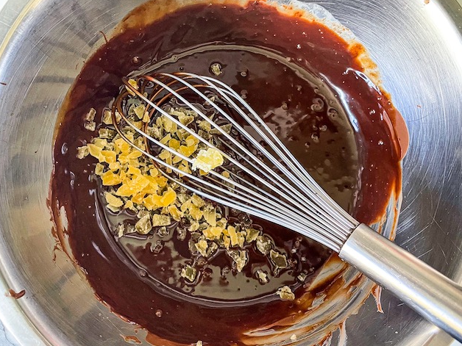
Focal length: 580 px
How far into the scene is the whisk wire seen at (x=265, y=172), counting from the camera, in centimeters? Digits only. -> 35.7
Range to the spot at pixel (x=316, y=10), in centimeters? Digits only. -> 34.7
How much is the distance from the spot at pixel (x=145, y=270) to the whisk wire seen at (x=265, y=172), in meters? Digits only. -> 0.095
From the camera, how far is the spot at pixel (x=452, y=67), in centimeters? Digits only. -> 31.4
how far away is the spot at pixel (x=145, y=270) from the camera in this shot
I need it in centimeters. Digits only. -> 35.8
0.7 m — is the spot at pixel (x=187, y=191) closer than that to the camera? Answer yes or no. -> yes
